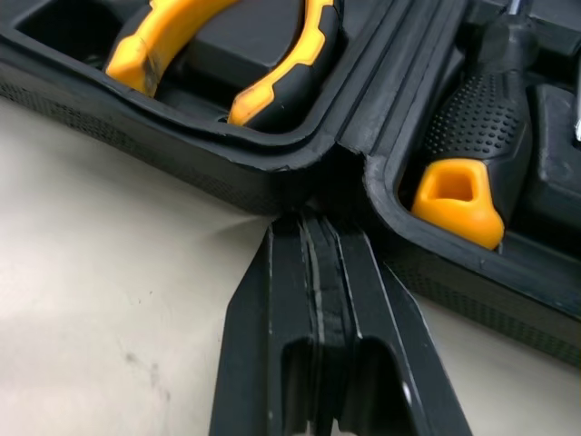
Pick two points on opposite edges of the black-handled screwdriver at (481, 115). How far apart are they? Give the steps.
Actual size: about 2.4 cm
Edge pixels: (444, 103), (531, 132)
Apparent size = sqrt((531 - 444)^2 + (132 - 103)^2) = 92 px
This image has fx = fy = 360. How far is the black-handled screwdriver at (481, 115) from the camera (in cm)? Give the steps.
Distance from the camera = focal length * actual size / apparent size = 360 * 2.4 / 92 = 9.4 cm
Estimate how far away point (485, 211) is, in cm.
7.7
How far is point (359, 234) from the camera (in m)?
0.072
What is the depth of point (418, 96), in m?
0.092
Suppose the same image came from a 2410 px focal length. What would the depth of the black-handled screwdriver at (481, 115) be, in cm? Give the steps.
Distance from the camera = focal length * actual size / apparent size = 2410 * 2.4 / 92 = 62.9 cm
